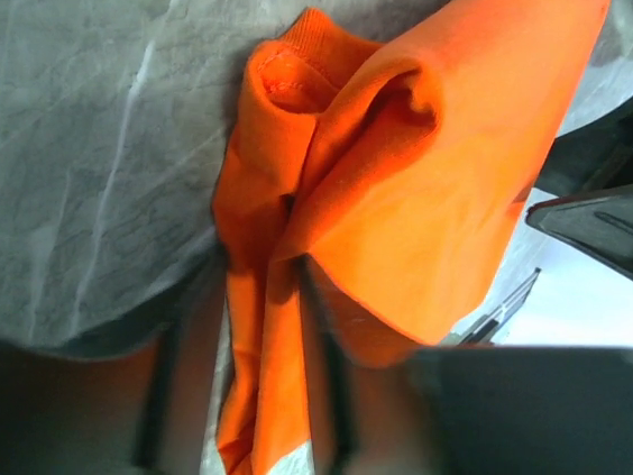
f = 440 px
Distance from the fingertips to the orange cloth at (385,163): 53 mm.
